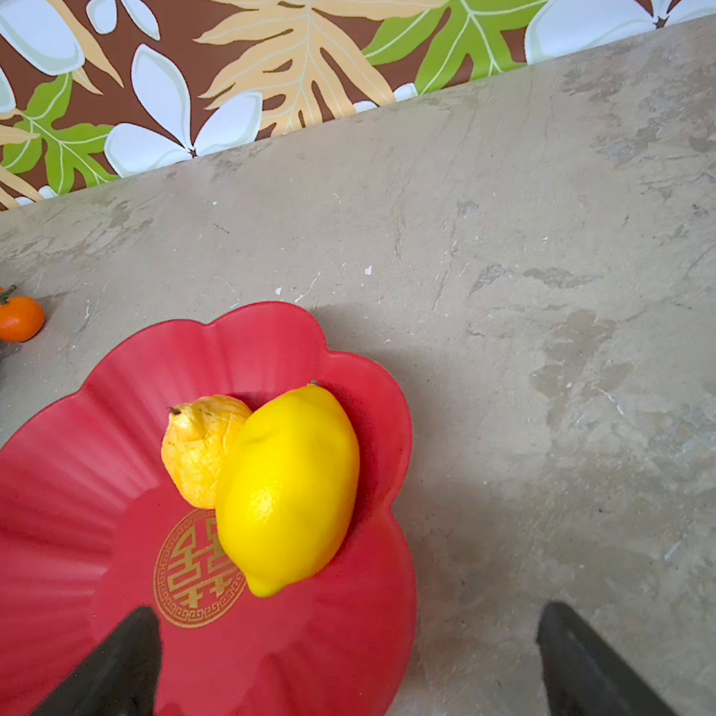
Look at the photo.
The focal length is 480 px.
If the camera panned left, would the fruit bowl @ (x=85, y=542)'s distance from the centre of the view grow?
no
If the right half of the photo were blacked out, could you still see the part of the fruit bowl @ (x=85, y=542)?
yes
